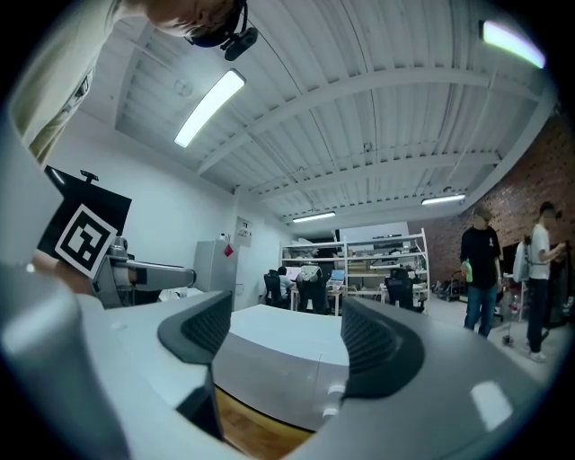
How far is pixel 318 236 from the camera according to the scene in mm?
4036

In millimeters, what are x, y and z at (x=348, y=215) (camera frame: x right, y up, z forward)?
(1684, 224, 3450)

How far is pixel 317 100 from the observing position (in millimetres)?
1131

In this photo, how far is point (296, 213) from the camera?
3812 millimetres

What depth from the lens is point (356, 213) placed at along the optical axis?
3.34 m

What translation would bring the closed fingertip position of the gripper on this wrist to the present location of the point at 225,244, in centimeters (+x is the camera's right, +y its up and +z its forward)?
(-86.6, -26.1, 177.6)

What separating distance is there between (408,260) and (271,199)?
320.4 centimetres

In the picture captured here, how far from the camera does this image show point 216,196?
7.803 feet

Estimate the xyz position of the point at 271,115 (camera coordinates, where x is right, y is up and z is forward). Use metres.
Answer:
(-0.166, 1.313, 1.388)

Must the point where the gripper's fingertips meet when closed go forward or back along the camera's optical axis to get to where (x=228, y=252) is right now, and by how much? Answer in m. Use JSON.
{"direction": "forward", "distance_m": 1.794}

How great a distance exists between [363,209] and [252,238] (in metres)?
2.85

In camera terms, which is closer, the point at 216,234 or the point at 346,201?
the point at 216,234

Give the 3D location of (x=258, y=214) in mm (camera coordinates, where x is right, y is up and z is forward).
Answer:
(-629, 213, 3091)

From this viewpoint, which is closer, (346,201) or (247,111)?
(247,111)

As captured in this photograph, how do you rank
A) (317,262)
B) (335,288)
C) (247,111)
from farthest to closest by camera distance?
(317,262)
(335,288)
(247,111)

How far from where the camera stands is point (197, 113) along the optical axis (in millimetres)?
1015

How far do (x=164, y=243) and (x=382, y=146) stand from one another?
3575 mm

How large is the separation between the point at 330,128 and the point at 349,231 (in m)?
2.68

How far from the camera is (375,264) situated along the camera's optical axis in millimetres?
2490

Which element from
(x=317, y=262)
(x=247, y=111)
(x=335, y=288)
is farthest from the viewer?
(x=317, y=262)

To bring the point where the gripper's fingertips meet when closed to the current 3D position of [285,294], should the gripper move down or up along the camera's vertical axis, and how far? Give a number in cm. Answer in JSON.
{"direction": "down", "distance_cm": 133.4}

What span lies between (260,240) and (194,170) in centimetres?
196.7

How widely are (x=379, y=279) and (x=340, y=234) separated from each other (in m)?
1.53

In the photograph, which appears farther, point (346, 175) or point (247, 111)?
point (346, 175)

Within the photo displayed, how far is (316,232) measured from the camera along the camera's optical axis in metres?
3.86

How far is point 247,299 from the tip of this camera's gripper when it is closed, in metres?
2.94

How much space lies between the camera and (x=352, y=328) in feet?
0.23
